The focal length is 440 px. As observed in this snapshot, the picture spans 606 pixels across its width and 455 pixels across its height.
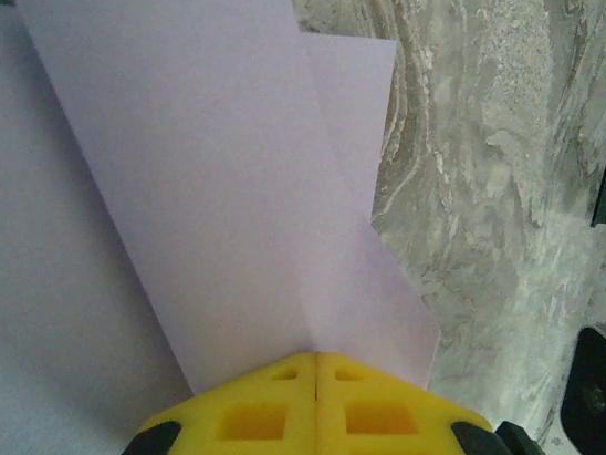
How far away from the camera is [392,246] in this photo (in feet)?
0.41

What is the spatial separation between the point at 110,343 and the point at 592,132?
0.31 metres

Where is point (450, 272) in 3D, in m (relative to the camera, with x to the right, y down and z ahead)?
(0.056, 0.017, 0.164)

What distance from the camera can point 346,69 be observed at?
8.1cm

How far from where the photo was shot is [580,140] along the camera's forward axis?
258 mm

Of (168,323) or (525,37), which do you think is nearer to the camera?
(168,323)

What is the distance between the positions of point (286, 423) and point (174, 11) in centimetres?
5.8

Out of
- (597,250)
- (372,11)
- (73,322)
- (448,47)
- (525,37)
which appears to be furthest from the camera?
(597,250)

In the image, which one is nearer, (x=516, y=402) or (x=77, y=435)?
(x=77, y=435)

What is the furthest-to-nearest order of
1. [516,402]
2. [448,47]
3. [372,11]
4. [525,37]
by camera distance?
[516,402] → [525,37] → [448,47] → [372,11]

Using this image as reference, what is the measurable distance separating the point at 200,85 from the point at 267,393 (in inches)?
1.98

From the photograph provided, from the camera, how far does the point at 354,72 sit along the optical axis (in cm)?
8.3

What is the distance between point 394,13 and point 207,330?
7.7 centimetres

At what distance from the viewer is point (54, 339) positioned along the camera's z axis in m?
0.06

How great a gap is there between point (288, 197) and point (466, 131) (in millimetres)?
89

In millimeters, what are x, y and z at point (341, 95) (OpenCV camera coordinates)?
(7, -25, 81)

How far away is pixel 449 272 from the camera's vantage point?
16.3 centimetres

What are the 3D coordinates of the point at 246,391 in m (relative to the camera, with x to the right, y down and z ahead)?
(-0.010, 0.028, 0.075)

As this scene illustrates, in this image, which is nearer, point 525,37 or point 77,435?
point 77,435

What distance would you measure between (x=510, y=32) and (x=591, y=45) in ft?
0.37

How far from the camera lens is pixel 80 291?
61 mm

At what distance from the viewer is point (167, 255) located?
2.50 inches

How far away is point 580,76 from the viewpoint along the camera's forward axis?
218 millimetres
